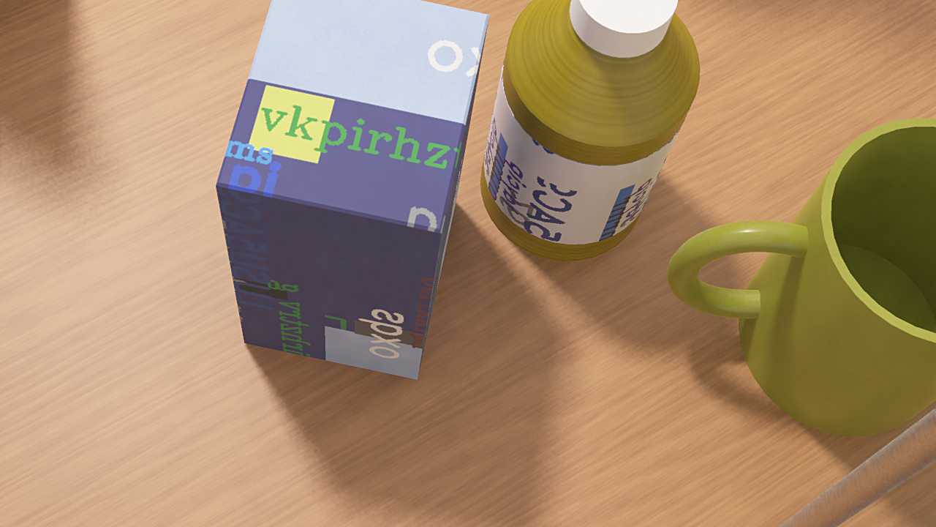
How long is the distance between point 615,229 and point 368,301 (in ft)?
0.35

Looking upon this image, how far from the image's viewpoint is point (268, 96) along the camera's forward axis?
37.2 centimetres

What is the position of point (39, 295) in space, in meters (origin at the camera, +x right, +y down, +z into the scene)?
(-0.150, 0.011, 0.472)

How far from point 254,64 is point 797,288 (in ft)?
0.60

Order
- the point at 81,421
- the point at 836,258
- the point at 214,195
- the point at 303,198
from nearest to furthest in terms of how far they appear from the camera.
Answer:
1. the point at 303,198
2. the point at 836,258
3. the point at 81,421
4. the point at 214,195

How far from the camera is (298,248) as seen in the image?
38.8 cm

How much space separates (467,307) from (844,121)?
0.560 ft

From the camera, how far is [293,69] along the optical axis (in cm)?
37.6

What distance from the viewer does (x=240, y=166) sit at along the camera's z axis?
36.3 centimetres

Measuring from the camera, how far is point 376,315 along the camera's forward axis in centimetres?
42.4

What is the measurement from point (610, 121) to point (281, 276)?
0.11 meters

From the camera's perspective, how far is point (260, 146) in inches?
14.40

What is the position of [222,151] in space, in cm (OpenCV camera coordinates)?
(-9.1, -4.1, 50.1)

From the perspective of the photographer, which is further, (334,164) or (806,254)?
(806,254)

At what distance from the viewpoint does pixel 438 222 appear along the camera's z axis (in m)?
0.36

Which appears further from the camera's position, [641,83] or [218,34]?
[218,34]

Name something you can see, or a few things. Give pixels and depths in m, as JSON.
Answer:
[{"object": "mug", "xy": [816, 298], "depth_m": 0.419}]

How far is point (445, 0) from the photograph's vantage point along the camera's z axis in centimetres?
53.7
